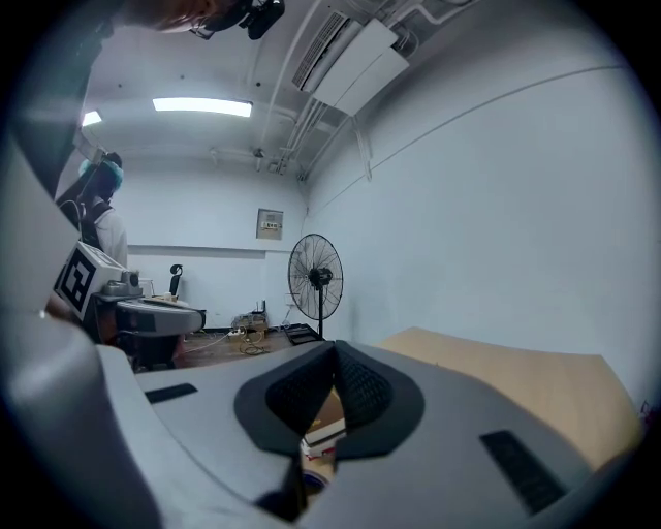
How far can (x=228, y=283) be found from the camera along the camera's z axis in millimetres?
2304

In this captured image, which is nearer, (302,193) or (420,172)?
(420,172)

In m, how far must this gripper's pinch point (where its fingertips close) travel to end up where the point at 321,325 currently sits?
1.407

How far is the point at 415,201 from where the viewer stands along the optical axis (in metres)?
1.005

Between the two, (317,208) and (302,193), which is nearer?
(317,208)

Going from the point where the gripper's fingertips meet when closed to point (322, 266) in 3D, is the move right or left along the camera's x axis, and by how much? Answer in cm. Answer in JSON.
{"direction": "left", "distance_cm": 8.0}

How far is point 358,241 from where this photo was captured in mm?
1568

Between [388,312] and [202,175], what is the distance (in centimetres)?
338.7

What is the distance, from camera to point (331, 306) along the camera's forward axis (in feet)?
4.471

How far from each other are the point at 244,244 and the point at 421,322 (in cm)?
264.4

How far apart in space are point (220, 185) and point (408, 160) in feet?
9.199

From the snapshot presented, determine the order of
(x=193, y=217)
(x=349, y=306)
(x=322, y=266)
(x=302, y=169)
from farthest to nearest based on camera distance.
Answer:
1. (x=302, y=169)
2. (x=193, y=217)
3. (x=349, y=306)
4. (x=322, y=266)

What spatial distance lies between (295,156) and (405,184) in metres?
2.079

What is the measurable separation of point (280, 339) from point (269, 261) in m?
1.304

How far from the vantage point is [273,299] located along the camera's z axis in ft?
8.584

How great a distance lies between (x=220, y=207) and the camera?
218.1cm

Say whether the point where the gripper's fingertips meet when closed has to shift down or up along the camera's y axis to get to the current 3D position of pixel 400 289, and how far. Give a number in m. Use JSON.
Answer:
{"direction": "down", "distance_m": 0.132}

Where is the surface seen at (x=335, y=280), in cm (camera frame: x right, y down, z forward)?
(2.2, 13.2, 135.5)

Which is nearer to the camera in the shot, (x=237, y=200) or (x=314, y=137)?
(x=314, y=137)

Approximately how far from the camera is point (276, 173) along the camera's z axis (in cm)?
262.3

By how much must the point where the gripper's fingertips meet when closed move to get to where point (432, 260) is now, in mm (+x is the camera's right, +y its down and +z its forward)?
(651, -83, 803)

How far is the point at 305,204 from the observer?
9.554 feet

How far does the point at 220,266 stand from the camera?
2247mm

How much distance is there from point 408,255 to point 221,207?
2797mm

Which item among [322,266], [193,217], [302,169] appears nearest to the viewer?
[322,266]

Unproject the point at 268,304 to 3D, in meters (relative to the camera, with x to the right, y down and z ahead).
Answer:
(-1.127, 0.678, 2.567)

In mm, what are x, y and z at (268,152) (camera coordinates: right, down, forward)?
(-1067, -1870, 2139)
